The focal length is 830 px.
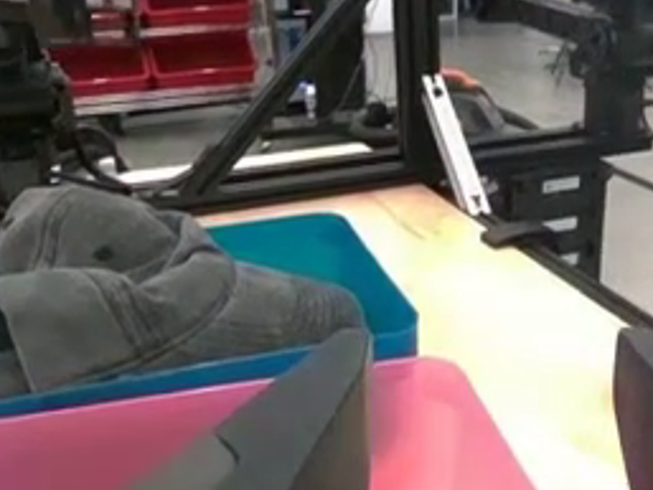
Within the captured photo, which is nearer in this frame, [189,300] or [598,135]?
[189,300]

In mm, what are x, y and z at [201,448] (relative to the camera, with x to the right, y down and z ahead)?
(-11, 18, 75)

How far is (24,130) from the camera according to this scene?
0.726 meters

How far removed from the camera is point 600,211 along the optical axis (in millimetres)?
893

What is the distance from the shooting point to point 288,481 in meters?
0.068

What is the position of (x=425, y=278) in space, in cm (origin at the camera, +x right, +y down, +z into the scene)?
(7.6, 2.5, 61.7)

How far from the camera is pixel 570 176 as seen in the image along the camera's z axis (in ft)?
2.873

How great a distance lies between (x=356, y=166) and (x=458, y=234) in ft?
0.631

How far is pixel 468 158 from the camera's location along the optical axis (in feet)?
2.524

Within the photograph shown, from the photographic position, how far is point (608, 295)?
0.568 metres

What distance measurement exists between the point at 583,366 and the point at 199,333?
0.230 meters

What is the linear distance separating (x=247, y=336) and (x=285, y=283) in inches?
1.95

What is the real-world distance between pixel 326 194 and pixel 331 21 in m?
0.167

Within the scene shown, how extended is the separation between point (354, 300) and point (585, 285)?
0.678 feet

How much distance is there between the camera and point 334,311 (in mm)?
465

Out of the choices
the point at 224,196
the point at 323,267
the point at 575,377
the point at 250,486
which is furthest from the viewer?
the point at 224,196

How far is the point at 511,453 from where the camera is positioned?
0.976 ft

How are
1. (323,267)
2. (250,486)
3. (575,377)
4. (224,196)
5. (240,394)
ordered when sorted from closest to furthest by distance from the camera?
(250,486)
(240,394)
(575,377)
(323,267)
(224,196)

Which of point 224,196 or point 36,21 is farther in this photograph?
point 224,196

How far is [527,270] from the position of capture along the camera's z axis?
2.025 ft

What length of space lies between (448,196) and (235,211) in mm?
205

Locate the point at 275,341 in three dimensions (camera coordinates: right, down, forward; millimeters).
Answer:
(-25, 49, 431)

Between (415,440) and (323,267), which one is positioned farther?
(323,267)
